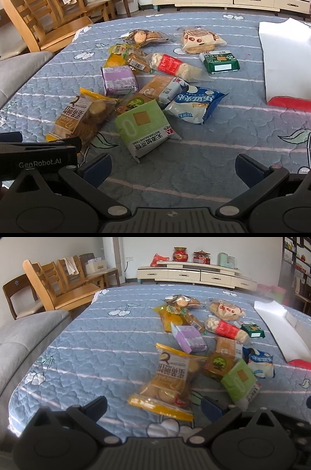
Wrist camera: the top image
The distance of the yellow biscuit bag at (82, 116) from the dark green box at (221, 62) is about 21.9 cm.
The real-world width of the dark green box at (221, 62) is close to 5.6 cm.
Measured from the camera, the yellow biscuit bag at (82, 116) is 21.6 cm away.
